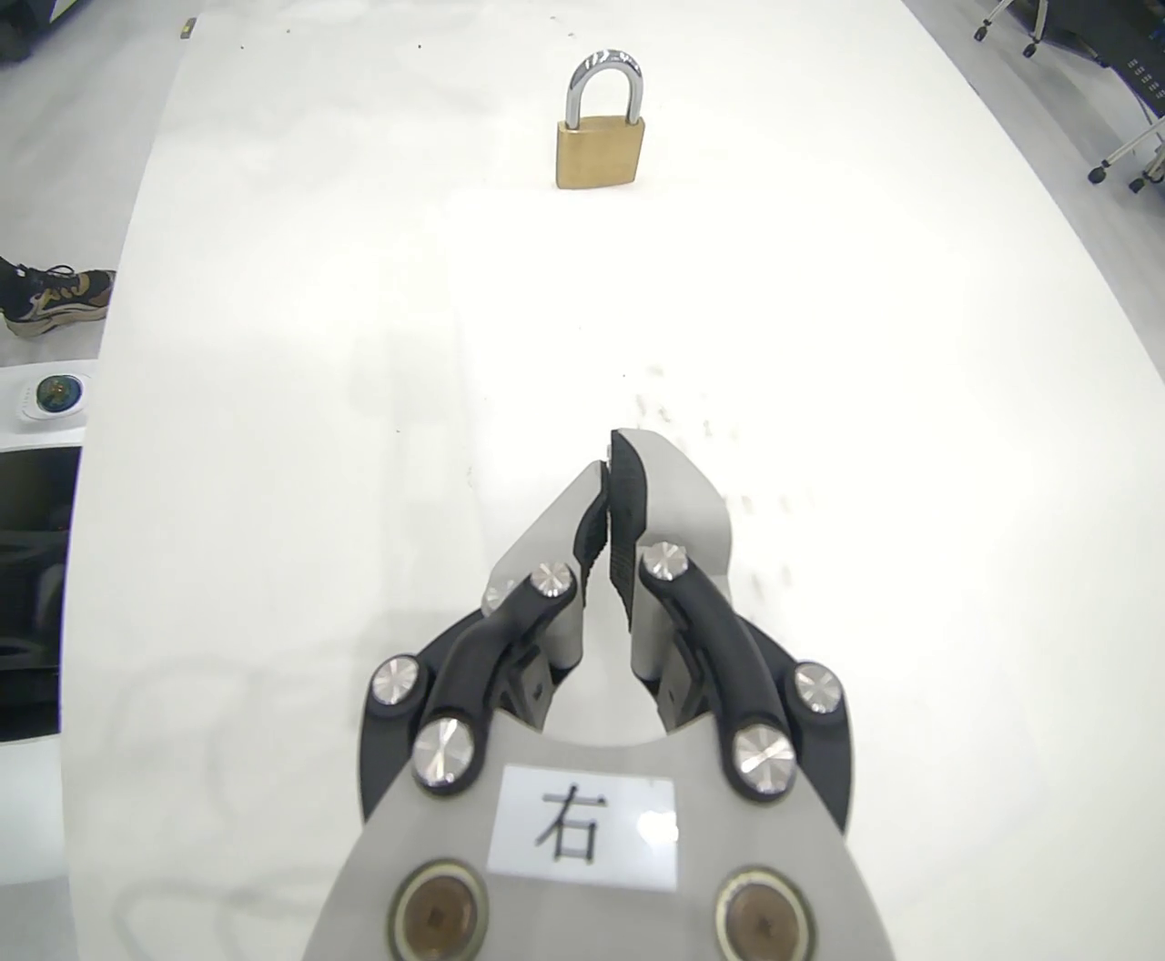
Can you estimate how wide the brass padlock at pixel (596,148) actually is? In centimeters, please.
Roughly 3.9 cm.

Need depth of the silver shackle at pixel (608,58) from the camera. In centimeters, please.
Roughly 18.8 cm.

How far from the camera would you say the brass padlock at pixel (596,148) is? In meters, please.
Roughly 0.219 m.

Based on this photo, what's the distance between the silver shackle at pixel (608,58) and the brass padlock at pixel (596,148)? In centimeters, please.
Roughly 3.8 cm.

